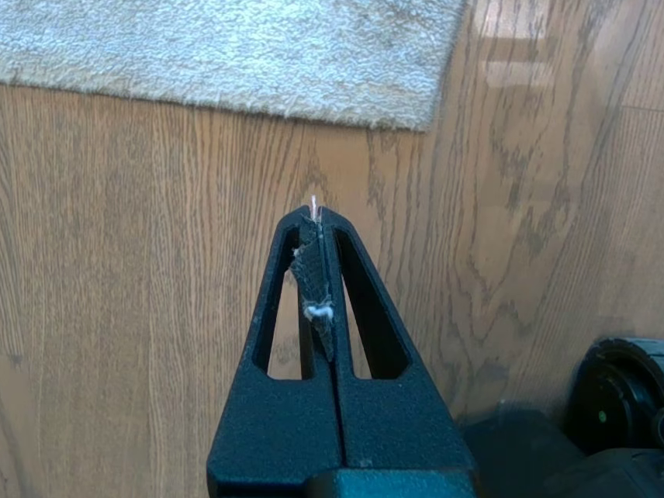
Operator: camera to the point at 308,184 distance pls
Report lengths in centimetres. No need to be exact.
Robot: 45 centimetres or so.
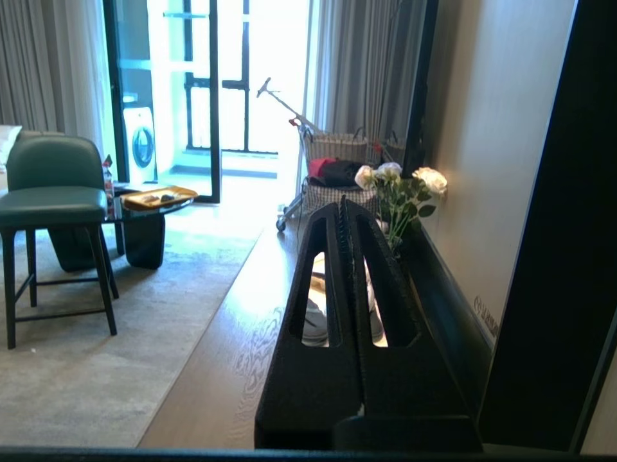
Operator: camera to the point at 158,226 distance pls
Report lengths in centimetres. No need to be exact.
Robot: 245 centimetres or so.
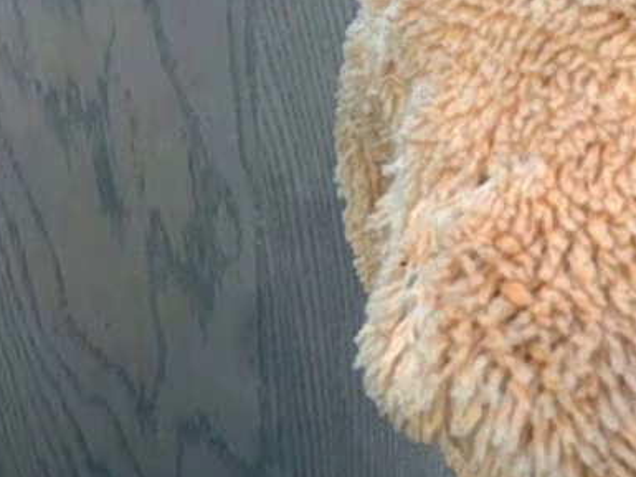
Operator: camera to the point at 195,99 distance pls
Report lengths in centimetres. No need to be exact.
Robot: 45 centimetres or so.
